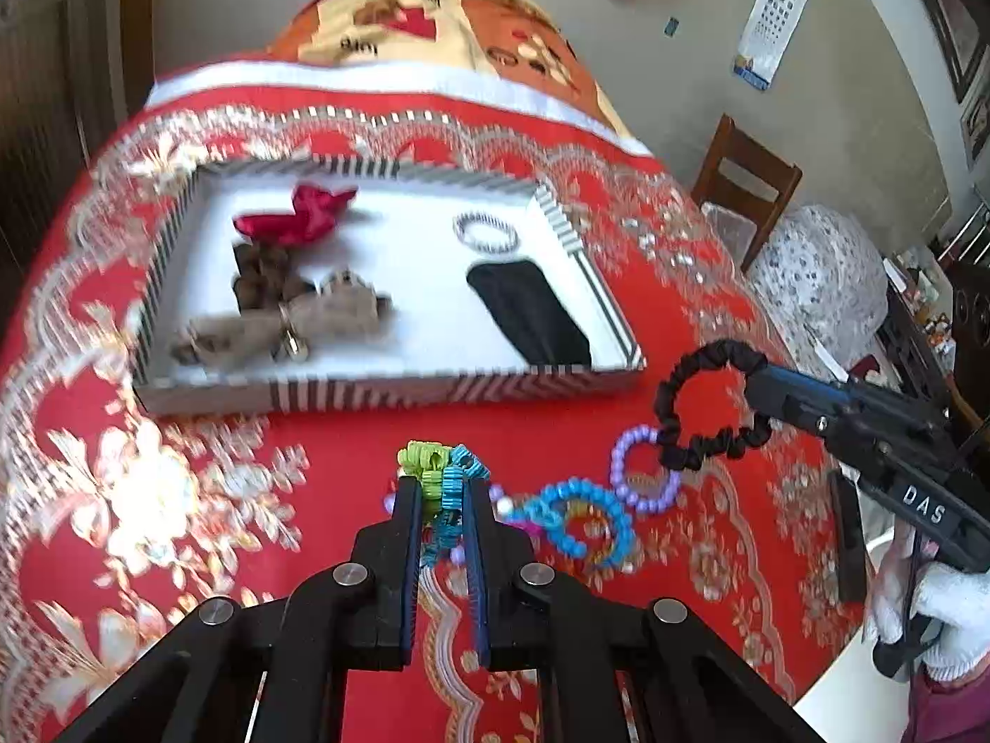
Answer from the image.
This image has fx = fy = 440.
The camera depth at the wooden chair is 919 mm.
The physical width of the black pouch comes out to 48 mm.
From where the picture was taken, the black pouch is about 297 mm away.
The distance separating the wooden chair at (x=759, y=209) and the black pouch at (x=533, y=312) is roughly 1160 mm.
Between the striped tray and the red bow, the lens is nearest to the striped tray.
